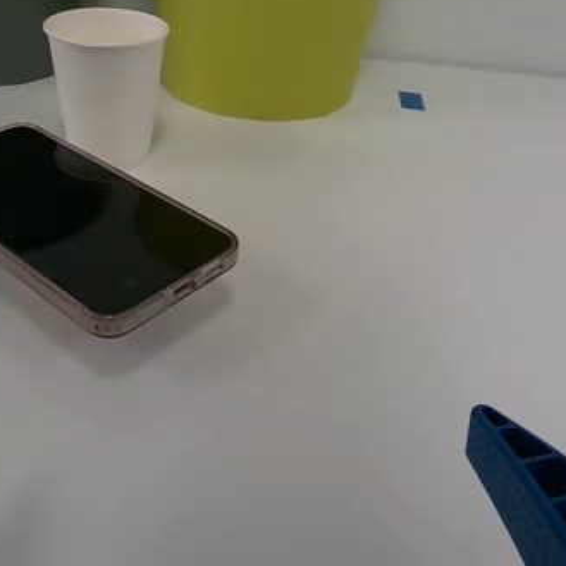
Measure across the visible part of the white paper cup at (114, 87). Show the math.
Real size ≈ 6.1 cm
Edges: (56, 79), (158, 94)
Apparent size = sqrt((158 - 56)^2 + (94 - 79)^2) = 103 px
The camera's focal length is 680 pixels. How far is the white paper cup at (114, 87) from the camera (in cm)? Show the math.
Depth = focal length * real size / apparent size = 680 * 6.1 / 103 = 40.3 cm
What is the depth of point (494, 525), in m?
0.226
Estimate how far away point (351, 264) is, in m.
0.351
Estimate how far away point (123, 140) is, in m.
0.406
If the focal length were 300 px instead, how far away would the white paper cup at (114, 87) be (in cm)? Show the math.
Depth = focal length * real size / apparent size = 300 * 6.1 / 103 = 17.8 cm
